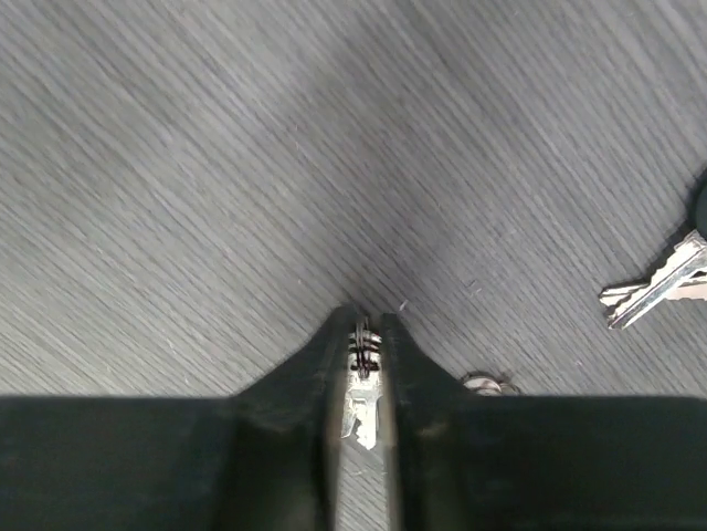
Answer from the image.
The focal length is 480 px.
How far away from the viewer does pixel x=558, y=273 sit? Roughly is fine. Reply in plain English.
Maybe 6 inches.

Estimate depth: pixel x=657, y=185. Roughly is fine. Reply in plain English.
It's roughly 5 inches from the lens.

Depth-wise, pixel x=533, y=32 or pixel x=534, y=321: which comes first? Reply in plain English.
Pixel x=533, y=32 is closer.

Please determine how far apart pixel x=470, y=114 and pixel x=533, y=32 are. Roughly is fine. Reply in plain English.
1 inch

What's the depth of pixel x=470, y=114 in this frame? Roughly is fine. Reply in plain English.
It's about 5 inches away.

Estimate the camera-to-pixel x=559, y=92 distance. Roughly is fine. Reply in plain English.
Maybe 5 inches.

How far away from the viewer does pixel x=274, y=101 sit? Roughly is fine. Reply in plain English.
I'd estimate 5 inches.

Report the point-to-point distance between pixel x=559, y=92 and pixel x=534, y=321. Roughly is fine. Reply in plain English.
They're about 3 inches apart.

